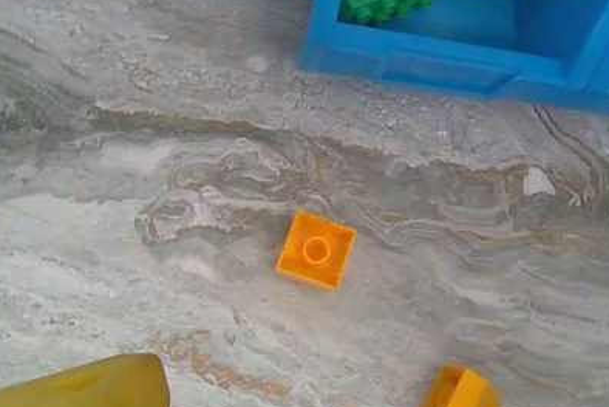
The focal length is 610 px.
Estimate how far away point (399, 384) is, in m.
0.313
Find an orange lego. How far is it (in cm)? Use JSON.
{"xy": [314, 256], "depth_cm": 30.2}
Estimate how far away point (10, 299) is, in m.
0.276
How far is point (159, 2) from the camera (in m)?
0.335
